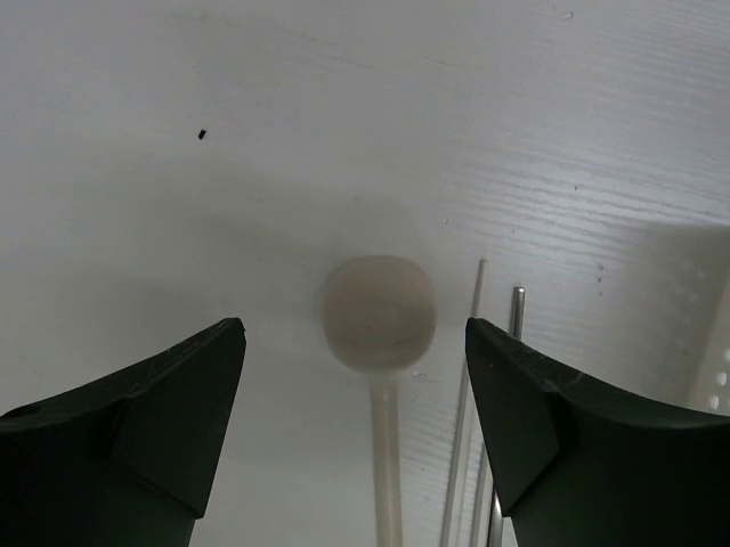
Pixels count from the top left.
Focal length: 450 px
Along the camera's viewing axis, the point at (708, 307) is 171 mm out.
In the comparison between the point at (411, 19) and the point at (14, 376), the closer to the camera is the point at (411, 19).
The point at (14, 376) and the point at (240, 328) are 139 mm apart.
